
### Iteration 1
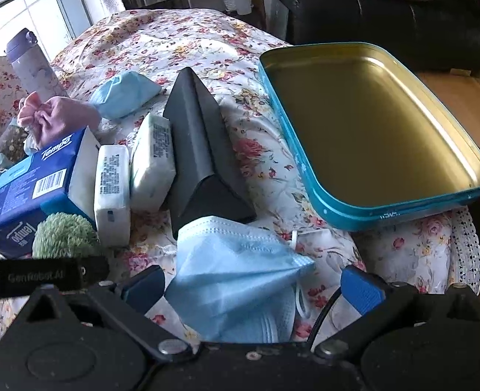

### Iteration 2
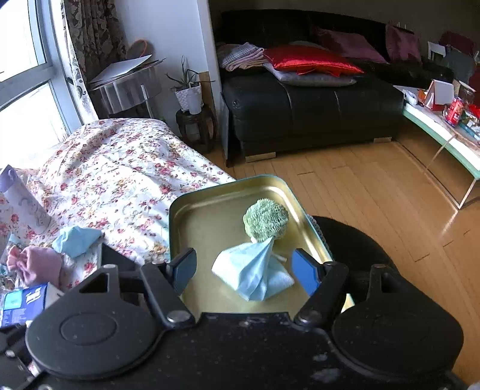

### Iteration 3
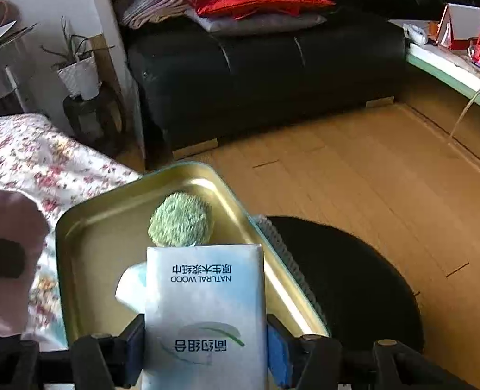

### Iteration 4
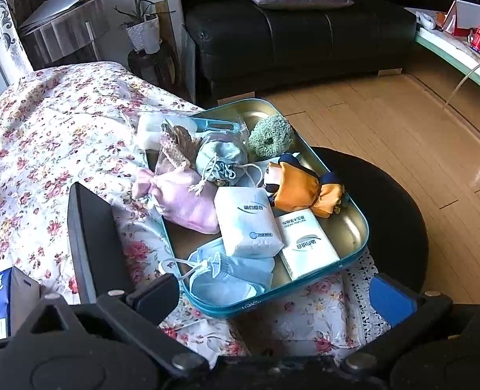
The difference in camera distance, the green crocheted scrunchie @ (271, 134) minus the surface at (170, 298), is 25.6 cm.
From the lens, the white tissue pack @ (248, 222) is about 28.0 cm away.
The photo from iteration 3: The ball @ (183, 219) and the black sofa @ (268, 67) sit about 80.1 cm from each other.
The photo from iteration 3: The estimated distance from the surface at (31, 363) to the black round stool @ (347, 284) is 38.1 cm.
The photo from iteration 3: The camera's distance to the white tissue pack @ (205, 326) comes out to 11.5 cm.
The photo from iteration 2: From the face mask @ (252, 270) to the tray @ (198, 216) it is 16.0 cm.
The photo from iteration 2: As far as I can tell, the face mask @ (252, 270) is 25.1 cm from the camera.
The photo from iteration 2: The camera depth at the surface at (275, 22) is 154.6 cm.
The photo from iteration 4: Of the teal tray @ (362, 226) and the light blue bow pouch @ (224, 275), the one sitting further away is the teal tray.
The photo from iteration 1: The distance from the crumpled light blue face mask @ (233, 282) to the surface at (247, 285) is 0.8 cm.
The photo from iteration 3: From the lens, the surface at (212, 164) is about 108.5 cm away.
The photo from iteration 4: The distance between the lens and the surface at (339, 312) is 30.9 cm.
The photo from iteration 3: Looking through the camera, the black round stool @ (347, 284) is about 39.3 cm away.
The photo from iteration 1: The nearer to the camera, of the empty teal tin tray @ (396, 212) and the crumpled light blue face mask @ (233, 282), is the crumpled light blue face mask.
